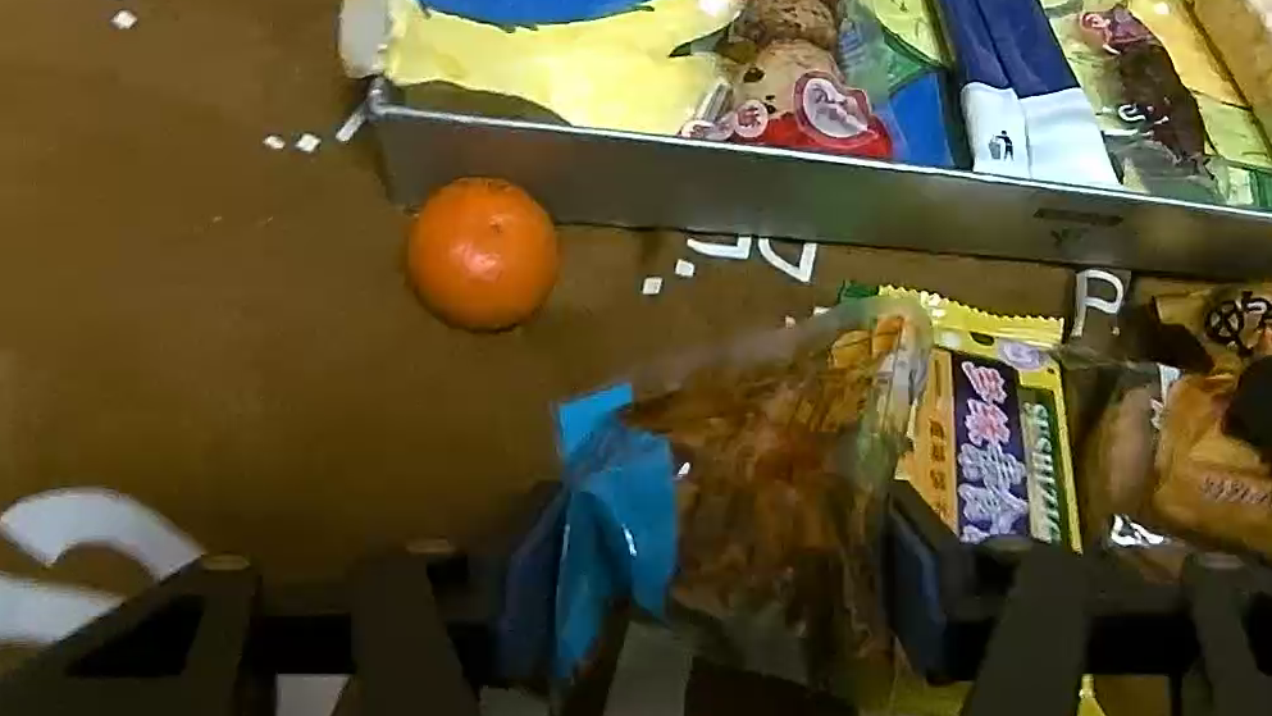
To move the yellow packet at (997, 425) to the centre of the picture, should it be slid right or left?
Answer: left
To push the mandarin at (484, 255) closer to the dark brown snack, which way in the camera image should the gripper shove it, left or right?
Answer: right
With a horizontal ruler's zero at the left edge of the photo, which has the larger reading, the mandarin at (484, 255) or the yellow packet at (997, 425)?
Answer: the yellow packet
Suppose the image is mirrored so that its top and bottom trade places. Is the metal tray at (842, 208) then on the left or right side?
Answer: right
